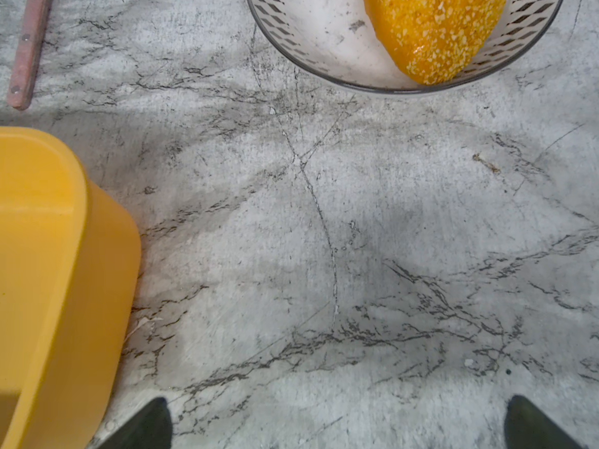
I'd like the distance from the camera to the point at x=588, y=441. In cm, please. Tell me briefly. The range from the camera to the point at x=588, y=441 is 15.1 cm.
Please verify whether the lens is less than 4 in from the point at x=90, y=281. no
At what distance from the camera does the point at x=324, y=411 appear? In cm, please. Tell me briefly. From where the picture was taken, the point at x=324, y=411 is about 17.8 cm away.
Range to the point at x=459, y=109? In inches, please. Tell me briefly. The point at x=459, y=109 is at a depth of 8.7 in.
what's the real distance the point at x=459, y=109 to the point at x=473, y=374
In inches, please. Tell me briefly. The estimated distance from the point at x=473, y=374 to the point at x=459, y=109 is 6.1 in.
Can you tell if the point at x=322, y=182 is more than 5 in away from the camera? yes
